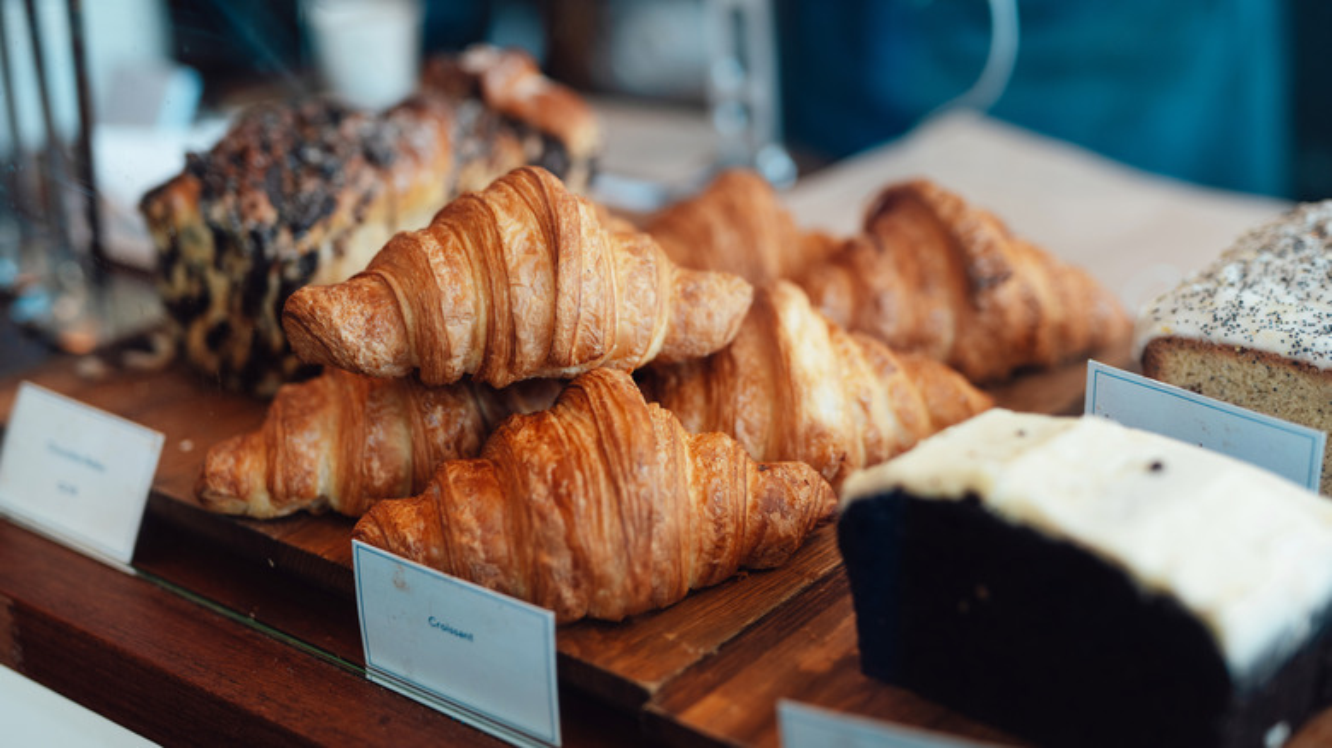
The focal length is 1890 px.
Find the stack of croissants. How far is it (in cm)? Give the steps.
Pixel: (642, 379)
Opposite edges: (205, 461), (1114, 298)
Size in pixels = √((1114 - 205)² + (461 - 298)²) = 923 px
Physical size ≈ 32.1 cm
Depth = focal length · physical size / size in pixels = 1890 · 32.1 / 923 = 65.7 cm
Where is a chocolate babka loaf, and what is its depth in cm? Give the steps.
Pixel: (332, 204)
Opposite edges: (161, 292), (554, 84)
Size in pixels = √((554 - 161)² + (292 - 84)²) = 445 px
Physical size ≈ 18.3 cm
Depth = focal length · physical size / size in pixels = 1890 · 18.3 / 445 = 77.7 cm
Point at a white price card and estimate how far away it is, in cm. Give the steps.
Pixel: (1206, 422)
Opposite edges: (1086, 383), (1322, 461)
Size in pixels = √((1322 - 1086)² + (461 - 383)²) = 249 px
Physical size ≈ 8.1 cm
Depth = focal length · physical size / size in pixels = 1890 · 8.1 / 249 = 61.5 cm
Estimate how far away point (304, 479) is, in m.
0.674
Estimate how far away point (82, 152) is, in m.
0.847
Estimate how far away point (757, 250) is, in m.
0.819
